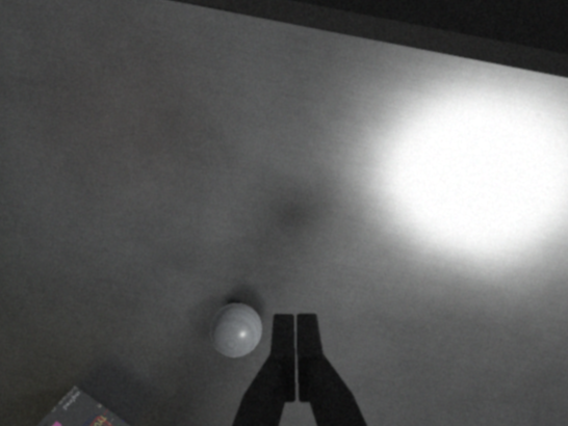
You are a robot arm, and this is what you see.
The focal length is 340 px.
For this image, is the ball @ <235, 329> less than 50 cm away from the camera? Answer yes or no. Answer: Yes
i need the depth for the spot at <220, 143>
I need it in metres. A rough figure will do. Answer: Roughly 0.25 m
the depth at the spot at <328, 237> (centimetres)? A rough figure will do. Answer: Roughly 26 cm
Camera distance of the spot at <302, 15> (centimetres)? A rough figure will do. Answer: Roughly 97 cm
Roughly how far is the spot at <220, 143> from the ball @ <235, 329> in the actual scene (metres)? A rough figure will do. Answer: Roughly 0.14 m
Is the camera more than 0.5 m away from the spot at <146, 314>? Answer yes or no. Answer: No
